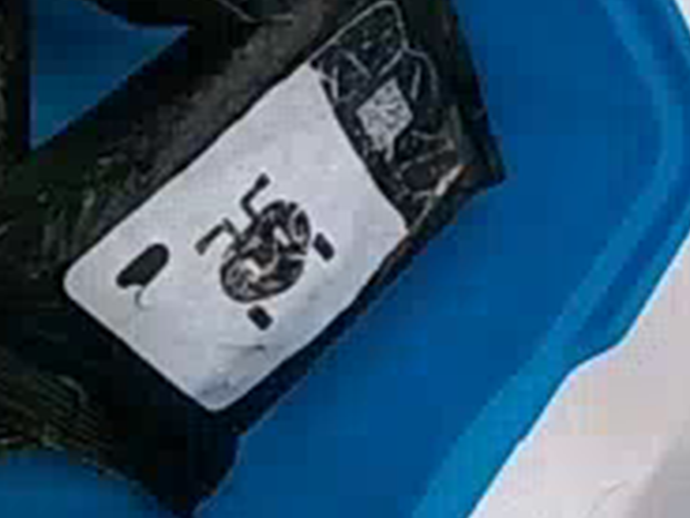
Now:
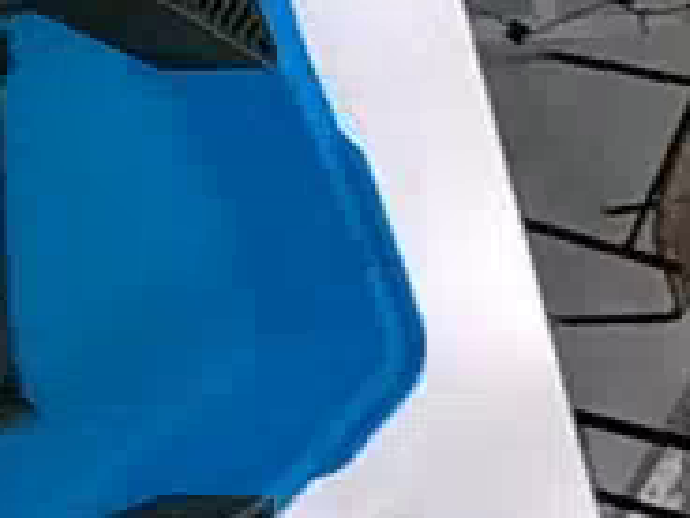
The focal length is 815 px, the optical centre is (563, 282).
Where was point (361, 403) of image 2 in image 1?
[627, 224]
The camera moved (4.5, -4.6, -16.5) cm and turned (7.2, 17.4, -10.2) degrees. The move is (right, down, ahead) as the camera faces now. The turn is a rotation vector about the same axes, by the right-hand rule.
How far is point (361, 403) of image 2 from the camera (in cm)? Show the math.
In image 1: (627, 224)
Lens distortion: small
With the camera's turn undone = (627, 224) rotated by (-7.2, -17.4, 10.2) degrees = (378, 317)
Shift in y = 317 − 403 = -86 px
Pixels from centre = 317 − 282 = 35 px
Depth = (focal length × move down − pixels from centre × move ahead) ÷ shift = (815 × (-4.6) − 35 × (-16.5)) ÷ (-86) = (-3749 − (-577.5)) ÷ (-86) = -3171.5 ÷ (-86) = 36.9 cm
